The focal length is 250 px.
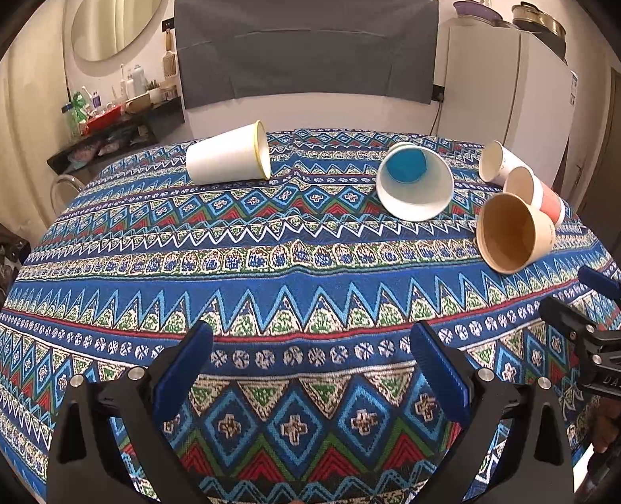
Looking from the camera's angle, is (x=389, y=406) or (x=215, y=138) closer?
(x=389, y=406)

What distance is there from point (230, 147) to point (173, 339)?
19.7cm

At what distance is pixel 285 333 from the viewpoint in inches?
5.64

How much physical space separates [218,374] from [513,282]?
250 mm

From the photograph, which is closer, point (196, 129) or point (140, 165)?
point (140, 165)

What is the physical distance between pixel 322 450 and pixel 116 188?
43.7 cm

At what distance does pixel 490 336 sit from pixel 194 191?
0.334m

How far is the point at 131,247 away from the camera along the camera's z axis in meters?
0.201

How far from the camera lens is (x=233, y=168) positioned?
0.815 feet

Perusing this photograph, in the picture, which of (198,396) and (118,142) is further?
(118,142)

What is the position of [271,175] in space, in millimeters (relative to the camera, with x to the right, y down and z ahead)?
(-49, -98, 298)

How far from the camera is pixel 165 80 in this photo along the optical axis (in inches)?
28.77

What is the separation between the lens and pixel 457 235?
0.210 m

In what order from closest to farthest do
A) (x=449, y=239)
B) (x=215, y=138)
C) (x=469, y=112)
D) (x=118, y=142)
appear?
1. (x=449, y=239)
2. (x=215, y=138)
3. (x=118, y=142)
4. (x=469, y=112)

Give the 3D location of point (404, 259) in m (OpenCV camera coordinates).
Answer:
(0.077, 0.006, 0.190)

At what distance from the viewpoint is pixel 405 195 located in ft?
0.803

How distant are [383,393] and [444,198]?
185mm

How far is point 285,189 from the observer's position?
0.261 metres

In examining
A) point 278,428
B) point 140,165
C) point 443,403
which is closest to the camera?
point 443,403

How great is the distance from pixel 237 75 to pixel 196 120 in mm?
275

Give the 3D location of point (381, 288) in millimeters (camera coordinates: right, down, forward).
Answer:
(51, 26, 169)

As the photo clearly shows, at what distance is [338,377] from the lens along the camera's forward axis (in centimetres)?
12.4

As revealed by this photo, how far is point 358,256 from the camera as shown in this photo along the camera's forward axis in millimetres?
192
